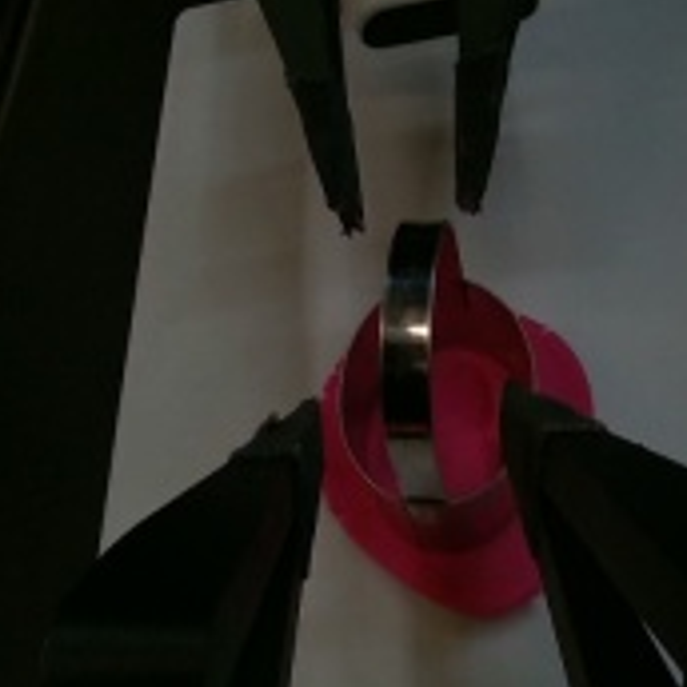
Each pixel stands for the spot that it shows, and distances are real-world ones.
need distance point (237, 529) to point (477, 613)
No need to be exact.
From point (237, 529) to point (477, 613) it is 12cm.

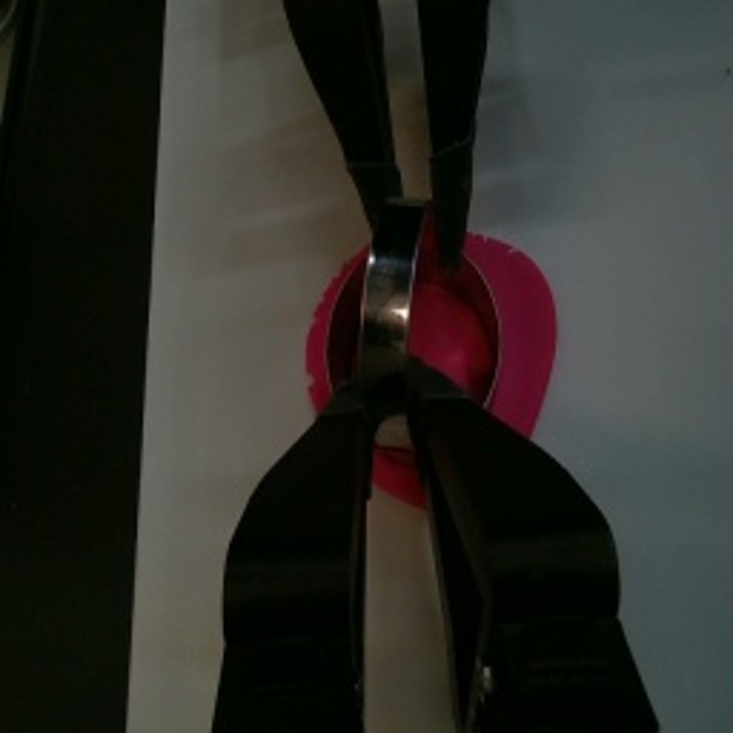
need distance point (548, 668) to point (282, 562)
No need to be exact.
From point (548, 668) to point (282, 562) it is 4cm.

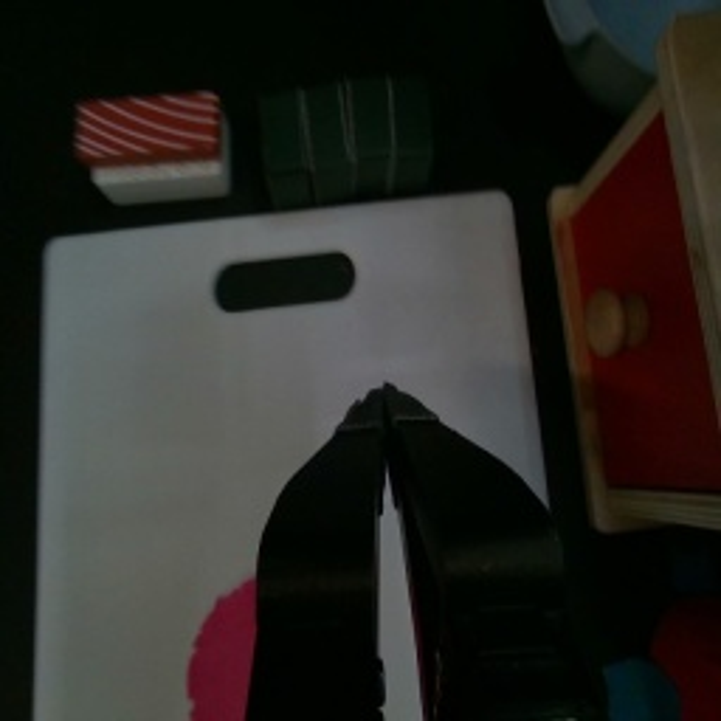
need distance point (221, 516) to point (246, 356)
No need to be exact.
From point (221, 516) to point (246, 356) it is 7cm.

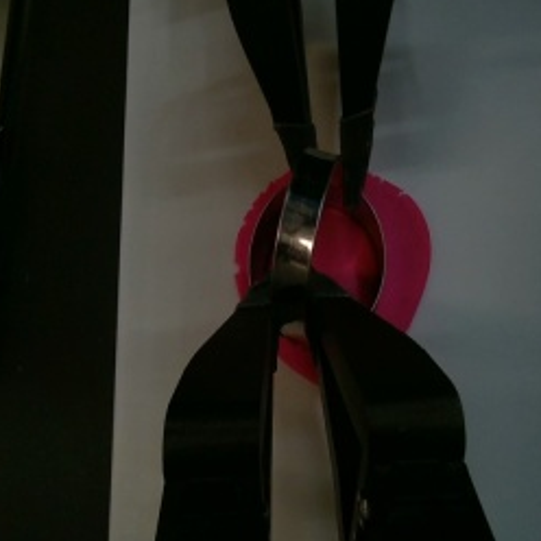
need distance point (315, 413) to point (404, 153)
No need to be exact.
From point (315, 413) to point (404, 153) it is 9cm.

